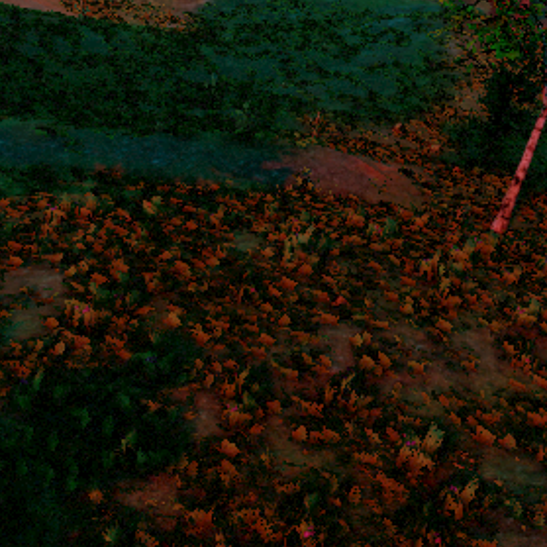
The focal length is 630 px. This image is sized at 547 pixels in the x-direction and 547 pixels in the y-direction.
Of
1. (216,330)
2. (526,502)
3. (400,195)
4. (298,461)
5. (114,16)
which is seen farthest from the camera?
(114,16)

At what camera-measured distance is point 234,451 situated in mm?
7383

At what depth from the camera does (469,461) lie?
716 centimetres

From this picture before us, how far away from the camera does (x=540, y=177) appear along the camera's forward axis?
2029 cm

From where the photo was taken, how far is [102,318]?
31.0 ft

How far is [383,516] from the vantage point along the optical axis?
6.49 meters

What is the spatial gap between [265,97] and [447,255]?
49.7 ft

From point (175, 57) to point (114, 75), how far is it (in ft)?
10.3

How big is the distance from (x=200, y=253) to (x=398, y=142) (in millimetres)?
11543

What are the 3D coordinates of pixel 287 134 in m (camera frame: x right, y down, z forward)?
(0.52, -3.57, 17.85)

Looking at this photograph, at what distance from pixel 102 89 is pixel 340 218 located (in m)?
14.3

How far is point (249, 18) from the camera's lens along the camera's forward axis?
36.0 metres

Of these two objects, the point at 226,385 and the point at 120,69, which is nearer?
the point at 226,385

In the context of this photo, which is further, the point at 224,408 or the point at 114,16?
the point at 114,16

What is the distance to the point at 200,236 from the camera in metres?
12.5

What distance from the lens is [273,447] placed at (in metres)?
7.54

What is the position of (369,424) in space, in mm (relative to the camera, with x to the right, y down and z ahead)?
(1244, 1961, 7885)

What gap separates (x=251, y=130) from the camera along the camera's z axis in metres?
18.3

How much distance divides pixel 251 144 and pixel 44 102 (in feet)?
26.8

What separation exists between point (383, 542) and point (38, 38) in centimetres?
2600

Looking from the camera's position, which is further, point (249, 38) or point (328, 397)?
point (249, 38)

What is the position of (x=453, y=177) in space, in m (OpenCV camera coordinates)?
(5.26, -2.73, 18.20)

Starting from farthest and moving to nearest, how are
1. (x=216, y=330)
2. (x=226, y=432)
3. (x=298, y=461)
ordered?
(x=216, y=330) > (x=226, y=432) > (x=298, y=461)
